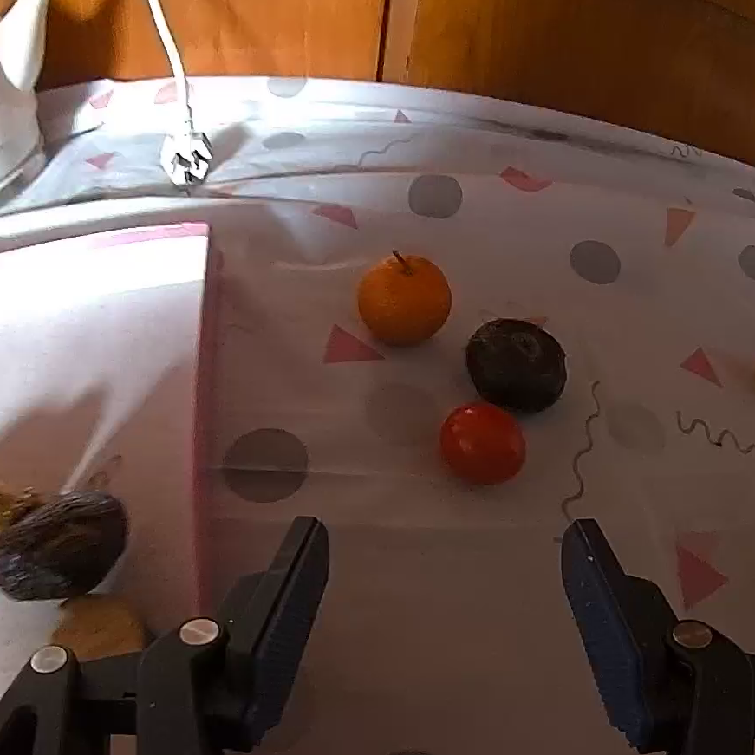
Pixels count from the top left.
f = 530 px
Moving at the same steady speed straight from the camera, which could the gripper reach last, the dark wrinkled fruit located at [64, 548] or the red tomato located at [483, 442]?
=> The red tomato
In a camera coordinate system whose z axis points into the scene, would the dark wrinkled fruit located at [64, 548] sit at a lower z than the red tomato located at [483, 442]?
=> Yes
Looking from the camera, should the label 'the dark wrinkled fruit located at [64, 548] is on the left of the red tomato located at [483, 442]' be rejected?
=> No
If the dark wrinkled fruit located at [64, 548] stays put and the red tomato located at [483, 442] is nudged sideways toward it, is the red tomato located at [483, 442] nudged left or right?
=> Left
